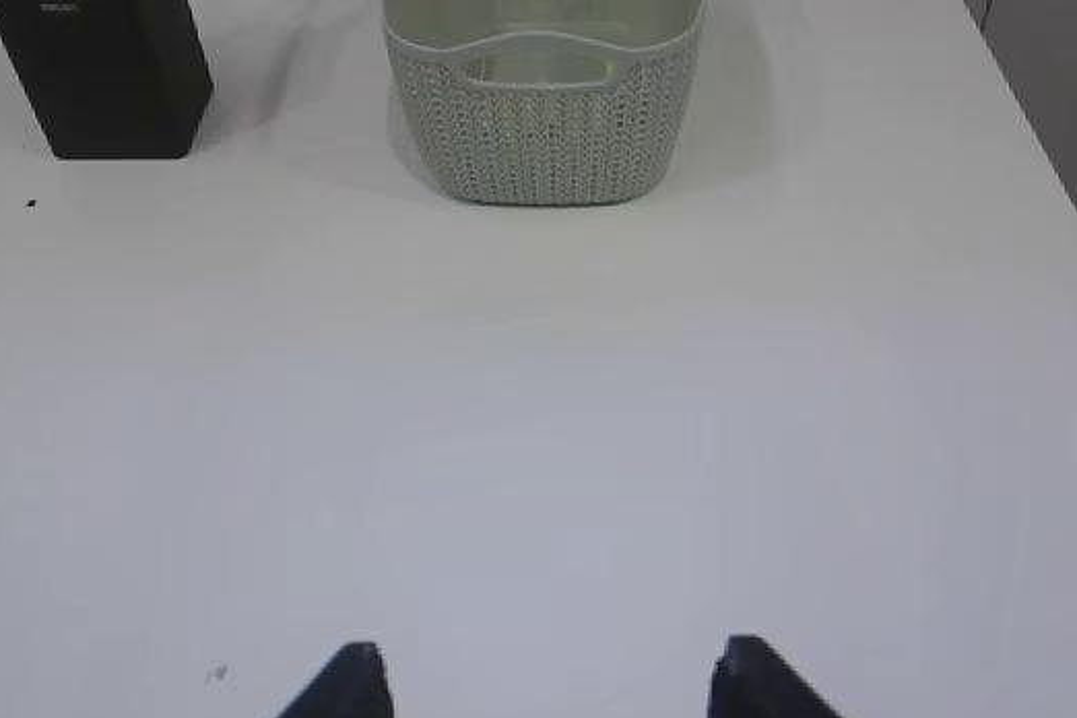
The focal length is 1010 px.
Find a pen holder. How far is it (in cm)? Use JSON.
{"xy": [98, 81], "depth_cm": 52.2}
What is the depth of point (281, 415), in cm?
43.8
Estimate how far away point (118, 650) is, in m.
0.37
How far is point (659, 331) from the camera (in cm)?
46.5
